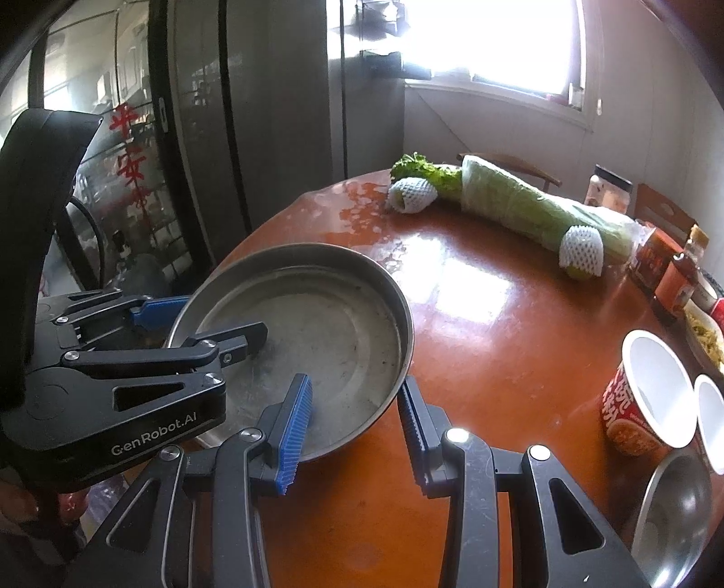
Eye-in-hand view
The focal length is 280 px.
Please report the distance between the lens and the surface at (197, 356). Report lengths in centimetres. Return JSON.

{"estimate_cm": 9.7}

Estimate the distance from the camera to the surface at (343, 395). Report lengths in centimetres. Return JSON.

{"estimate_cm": 13.4}

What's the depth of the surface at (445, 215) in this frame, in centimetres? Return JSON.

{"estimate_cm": 38.4}

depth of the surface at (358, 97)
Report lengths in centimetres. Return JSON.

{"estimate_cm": 75.5}

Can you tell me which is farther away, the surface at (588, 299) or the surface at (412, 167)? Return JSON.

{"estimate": "surface at (412, 167)"}

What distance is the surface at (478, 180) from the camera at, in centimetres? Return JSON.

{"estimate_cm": 33.3}

